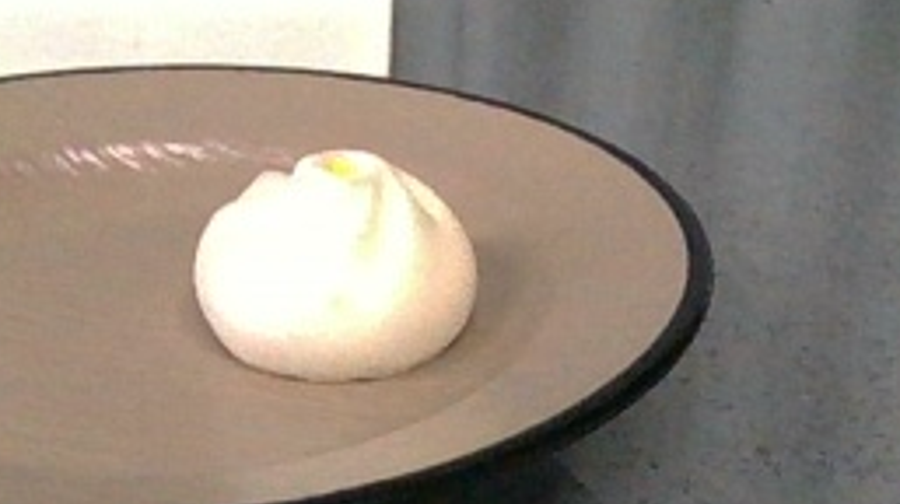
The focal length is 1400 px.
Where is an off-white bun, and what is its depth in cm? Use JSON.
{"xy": [334, 274], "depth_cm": 26.8}
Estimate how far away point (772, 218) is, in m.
0.426
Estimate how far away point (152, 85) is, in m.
0.369
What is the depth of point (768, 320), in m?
0.361
